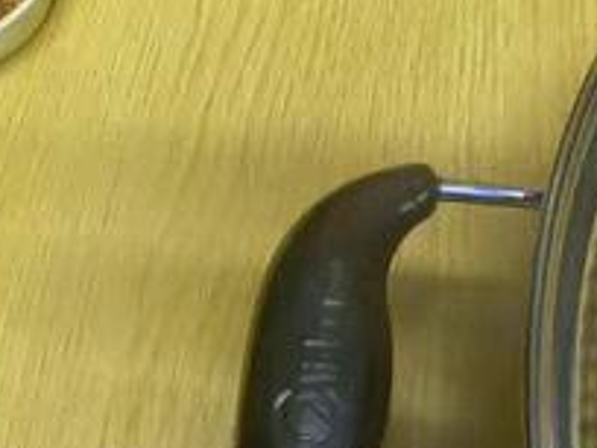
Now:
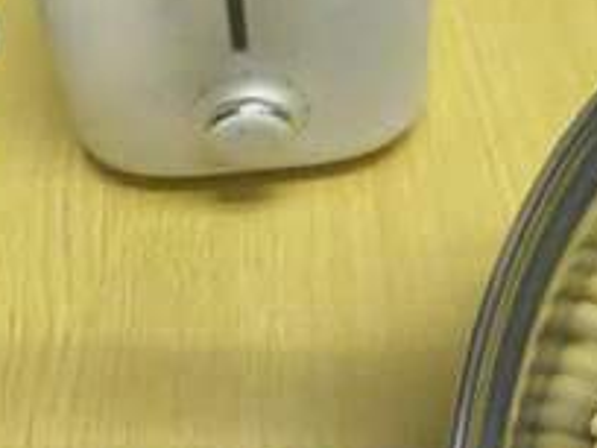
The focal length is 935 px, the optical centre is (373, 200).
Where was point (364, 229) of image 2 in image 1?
out of view
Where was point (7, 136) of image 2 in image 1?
out of view
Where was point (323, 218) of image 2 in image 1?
out of view
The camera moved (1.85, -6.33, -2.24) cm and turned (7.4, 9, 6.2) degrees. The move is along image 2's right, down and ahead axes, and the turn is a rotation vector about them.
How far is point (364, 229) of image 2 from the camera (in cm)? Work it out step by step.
Match in image 1: out of view, so can't triangulate
Depth ≈ 30.5 cm
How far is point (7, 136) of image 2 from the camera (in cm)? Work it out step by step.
Match in image 1: out of view, so can't triangulate
Depth ≈ 31.9 cm
